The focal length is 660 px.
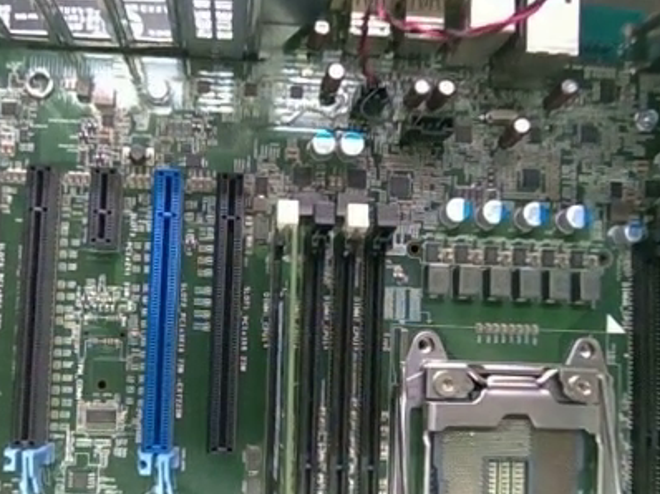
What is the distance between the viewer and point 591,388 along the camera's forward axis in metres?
0.23

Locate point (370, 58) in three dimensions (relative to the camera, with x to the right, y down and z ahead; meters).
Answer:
(0.013, -0.065, 0.236)

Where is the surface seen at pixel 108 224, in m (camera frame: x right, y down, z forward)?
(-0.071, -0.007, 0.205)

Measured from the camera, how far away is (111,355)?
20.8 cm

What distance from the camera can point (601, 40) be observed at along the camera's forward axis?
245 mm

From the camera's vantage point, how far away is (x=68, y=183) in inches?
8.42

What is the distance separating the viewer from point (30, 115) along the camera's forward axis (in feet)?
0.71

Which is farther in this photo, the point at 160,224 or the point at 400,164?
the point at 400,164

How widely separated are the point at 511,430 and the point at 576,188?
88 millimetres

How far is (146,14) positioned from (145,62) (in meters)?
0.02

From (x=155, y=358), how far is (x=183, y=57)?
0.10 m

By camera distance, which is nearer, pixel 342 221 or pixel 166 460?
pixel 166 460

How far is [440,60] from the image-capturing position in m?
0.24

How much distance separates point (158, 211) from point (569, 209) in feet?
0.45

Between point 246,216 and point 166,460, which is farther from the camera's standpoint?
point 246,216

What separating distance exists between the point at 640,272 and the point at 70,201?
19.7cm

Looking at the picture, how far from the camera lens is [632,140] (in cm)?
24.8

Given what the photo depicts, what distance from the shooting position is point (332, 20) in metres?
0.23

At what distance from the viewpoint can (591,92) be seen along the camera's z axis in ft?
0.81

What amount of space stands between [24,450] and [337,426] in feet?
0.33

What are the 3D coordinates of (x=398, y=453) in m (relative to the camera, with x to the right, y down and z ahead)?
(0.023, 0.068, 0.214)
